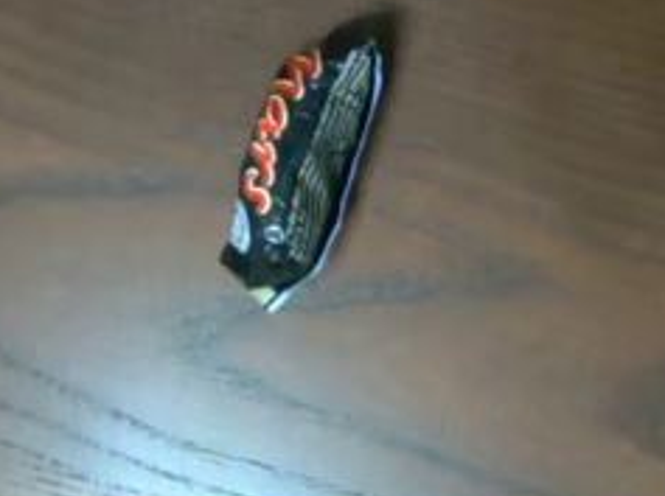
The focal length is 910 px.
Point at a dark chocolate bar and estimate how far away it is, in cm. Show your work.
Location: (312, 130)
Endpoints: (261, 304), (342, 27)
Size in pixels = √((342 - 261)² + (304 - 27)²) = 289 px
True size ≈ 8.6 cm
Distance = focal length · true size / size in pixels = 910 · 8.6 / 289 = 27.1 cm
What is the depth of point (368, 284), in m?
0.278
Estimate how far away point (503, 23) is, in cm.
26.7
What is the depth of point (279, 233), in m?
0.252
